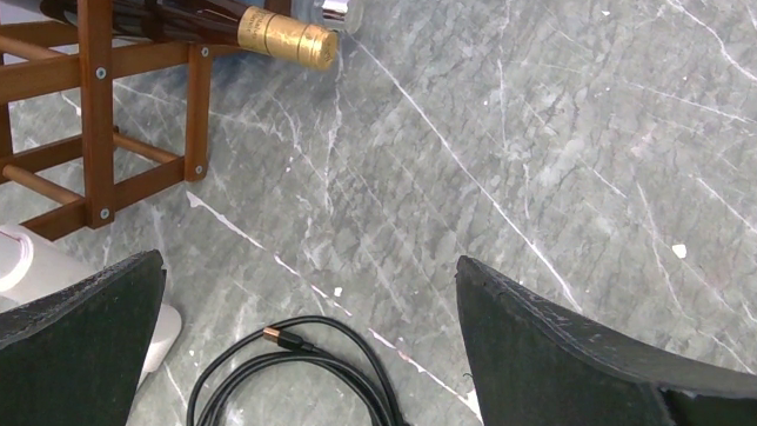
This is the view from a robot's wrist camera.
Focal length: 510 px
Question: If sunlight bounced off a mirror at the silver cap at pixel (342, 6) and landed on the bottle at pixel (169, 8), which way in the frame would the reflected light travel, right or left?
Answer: left

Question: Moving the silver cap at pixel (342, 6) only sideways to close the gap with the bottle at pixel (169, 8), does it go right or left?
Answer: left

